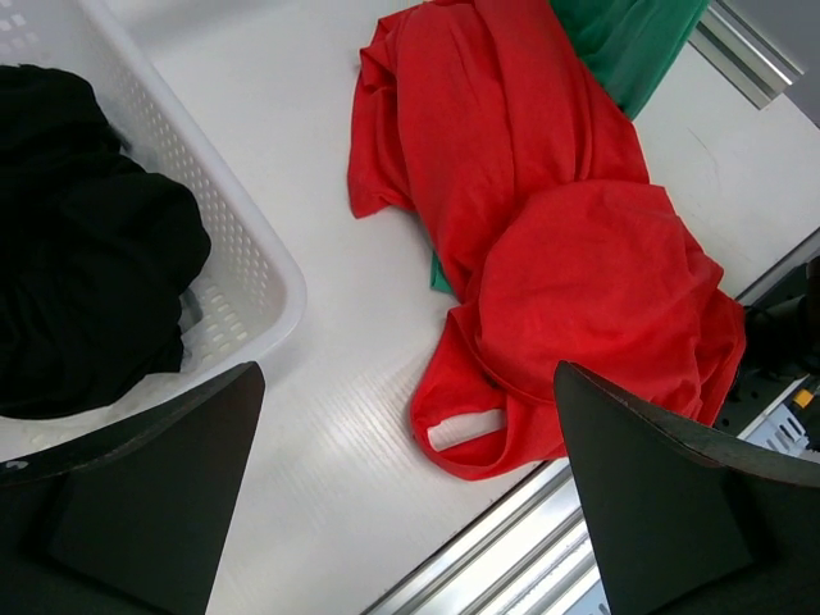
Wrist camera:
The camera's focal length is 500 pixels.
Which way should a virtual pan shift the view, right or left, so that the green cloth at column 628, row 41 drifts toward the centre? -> Right
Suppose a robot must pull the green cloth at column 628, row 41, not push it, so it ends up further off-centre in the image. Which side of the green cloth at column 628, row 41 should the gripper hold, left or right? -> Right
